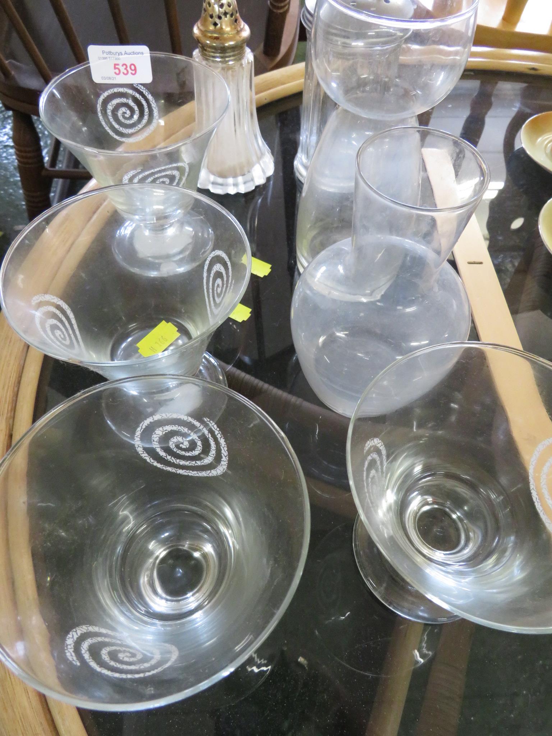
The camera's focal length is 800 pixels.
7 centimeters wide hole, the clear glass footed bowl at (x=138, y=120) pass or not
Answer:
No
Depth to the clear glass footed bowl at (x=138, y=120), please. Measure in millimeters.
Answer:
504 millimeters
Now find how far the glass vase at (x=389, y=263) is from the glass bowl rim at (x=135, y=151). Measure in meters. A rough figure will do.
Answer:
0.16 meters
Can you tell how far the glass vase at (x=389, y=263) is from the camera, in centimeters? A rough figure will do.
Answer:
39 centimeters
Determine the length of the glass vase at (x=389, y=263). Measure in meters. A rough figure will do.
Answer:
0.14 meters
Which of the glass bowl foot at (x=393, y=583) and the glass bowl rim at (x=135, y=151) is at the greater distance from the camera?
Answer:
The glass bowl rim
